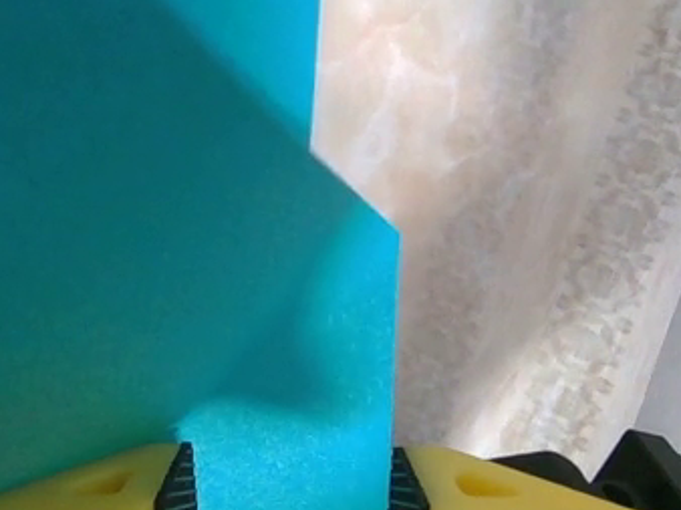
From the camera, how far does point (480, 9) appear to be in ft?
0.446

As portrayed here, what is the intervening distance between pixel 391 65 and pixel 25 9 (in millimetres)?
66

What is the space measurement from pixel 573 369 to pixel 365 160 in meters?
0.236

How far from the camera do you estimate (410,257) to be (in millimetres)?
147

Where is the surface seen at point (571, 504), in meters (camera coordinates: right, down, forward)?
(0.022, 0.023, 0.078)

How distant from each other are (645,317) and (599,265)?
198mm

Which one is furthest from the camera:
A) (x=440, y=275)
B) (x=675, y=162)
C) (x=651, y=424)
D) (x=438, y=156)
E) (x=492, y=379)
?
(x=651, y=424)

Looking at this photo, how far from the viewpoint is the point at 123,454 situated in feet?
0.282

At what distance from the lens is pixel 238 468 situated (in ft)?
0.325

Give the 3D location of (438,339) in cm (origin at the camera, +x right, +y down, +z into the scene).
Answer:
(2.1, 1.8, 17.6)

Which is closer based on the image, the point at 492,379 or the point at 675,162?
the point at 492,379

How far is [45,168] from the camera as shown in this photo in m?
0.066

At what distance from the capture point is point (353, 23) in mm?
103

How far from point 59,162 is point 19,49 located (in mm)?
11

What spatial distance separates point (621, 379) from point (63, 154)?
1.522 feet

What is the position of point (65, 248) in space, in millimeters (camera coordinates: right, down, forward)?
(-25, -1, 71)

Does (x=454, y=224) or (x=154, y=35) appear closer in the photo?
(x=154, y=35)

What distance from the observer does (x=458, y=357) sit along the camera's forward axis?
7.64 inches

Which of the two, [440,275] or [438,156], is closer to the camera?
[438,156]

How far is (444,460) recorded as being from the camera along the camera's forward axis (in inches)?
3.43

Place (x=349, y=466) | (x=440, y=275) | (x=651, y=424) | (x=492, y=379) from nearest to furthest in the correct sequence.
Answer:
(x=349, y=466)
(x=440, y=275)
(x=492, y=379)
(x=651, y=424)

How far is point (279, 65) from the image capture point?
8.3cm
